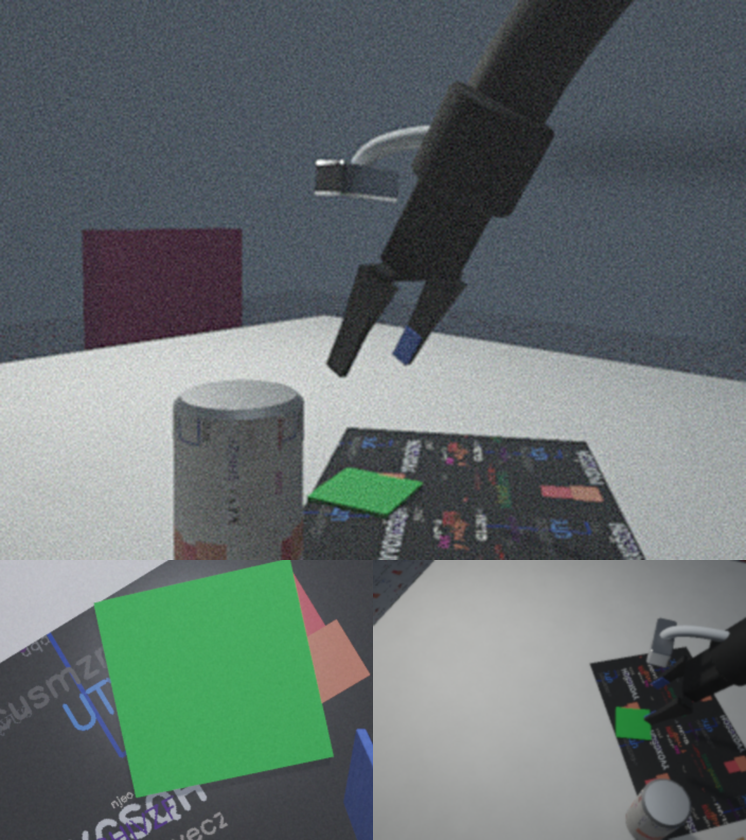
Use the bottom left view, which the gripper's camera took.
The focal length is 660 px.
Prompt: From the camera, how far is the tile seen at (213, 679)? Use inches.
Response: ~8.5 inches

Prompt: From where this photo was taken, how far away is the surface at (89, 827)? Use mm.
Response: ~224 millimetres

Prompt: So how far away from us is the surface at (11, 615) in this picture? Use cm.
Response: ~22.0 centimetres

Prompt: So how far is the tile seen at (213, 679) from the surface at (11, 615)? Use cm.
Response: ~7.1 centimetres

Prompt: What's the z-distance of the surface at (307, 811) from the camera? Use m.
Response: ~0.223 metres

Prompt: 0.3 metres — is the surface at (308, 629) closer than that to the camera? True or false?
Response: True

